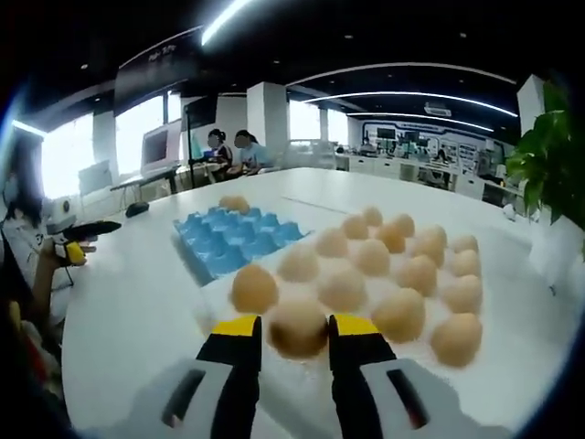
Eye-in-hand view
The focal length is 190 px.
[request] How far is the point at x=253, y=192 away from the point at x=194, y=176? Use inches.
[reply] I get 64.0 inches.
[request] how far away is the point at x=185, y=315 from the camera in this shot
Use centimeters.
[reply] Somewhere near 16.3 centimeters.
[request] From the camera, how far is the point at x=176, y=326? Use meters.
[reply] Approximately 0.148 meters.
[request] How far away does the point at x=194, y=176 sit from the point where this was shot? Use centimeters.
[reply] Roughly 185.7 centimeters.
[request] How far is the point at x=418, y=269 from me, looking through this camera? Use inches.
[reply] Roughly 5.6 inches.
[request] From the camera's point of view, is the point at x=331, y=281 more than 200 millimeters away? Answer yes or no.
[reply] No
